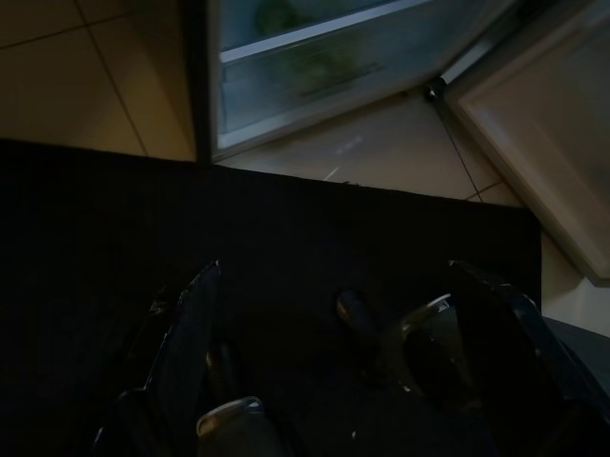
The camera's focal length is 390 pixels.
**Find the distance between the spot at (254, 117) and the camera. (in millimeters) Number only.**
607

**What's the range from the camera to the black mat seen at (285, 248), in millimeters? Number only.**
693

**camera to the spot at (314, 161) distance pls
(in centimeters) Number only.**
73.6

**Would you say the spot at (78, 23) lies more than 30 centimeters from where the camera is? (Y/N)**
Y

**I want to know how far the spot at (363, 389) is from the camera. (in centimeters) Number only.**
67.5

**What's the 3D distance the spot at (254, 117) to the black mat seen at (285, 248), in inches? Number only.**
9.1

